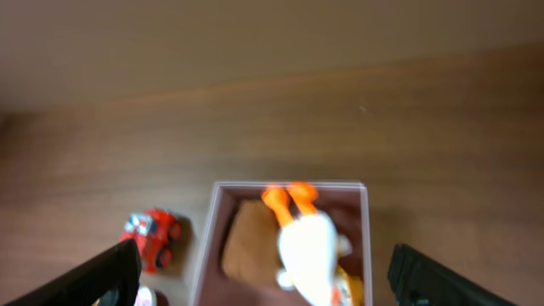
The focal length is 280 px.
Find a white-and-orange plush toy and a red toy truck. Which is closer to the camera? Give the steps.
White-and-orange plush toy: pixel (312, 246), depth: about 32.0 cm
Red toy truck: pixel (151, 226), depth: about 40.5 cm
Comparison: 32.0 < 40.5
Answer: white-and-orange plush toy
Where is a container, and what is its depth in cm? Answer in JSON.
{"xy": [342, 200], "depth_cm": 35.4}
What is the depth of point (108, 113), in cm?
66.7
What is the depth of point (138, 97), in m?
0.664
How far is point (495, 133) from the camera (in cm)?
39.3
